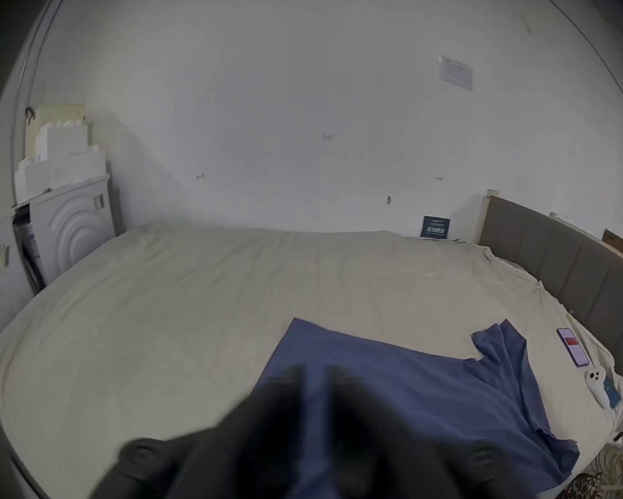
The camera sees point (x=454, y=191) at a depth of 108.3 centimetres.
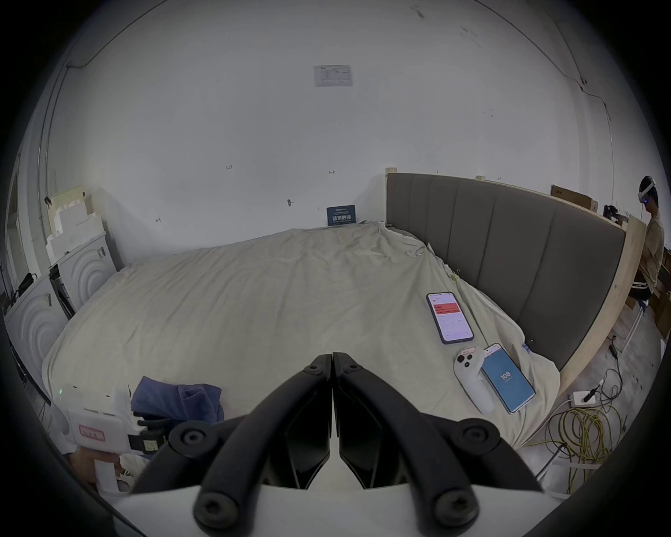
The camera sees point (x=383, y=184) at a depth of 115.4 centimetres.
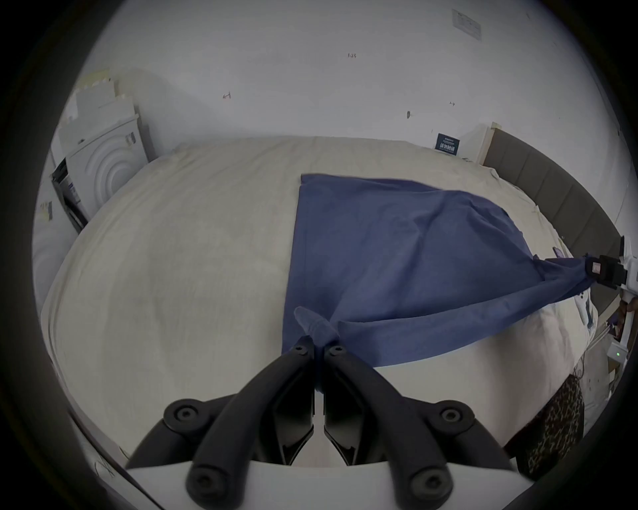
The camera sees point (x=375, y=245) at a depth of 26.5 centimetres.
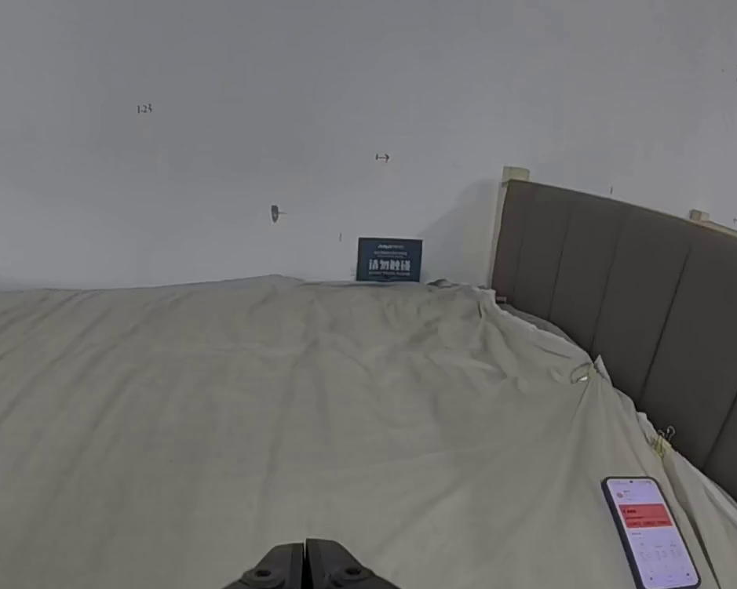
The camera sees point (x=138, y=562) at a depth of 30.5 centimetres.
